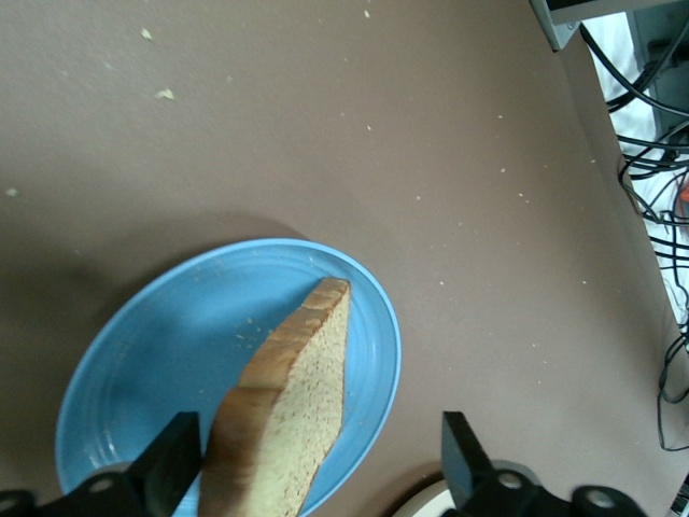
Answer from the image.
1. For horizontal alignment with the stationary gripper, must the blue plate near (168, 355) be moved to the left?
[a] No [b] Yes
a
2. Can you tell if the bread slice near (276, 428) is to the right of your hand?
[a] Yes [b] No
b
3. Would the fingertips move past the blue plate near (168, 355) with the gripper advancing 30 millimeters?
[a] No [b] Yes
a
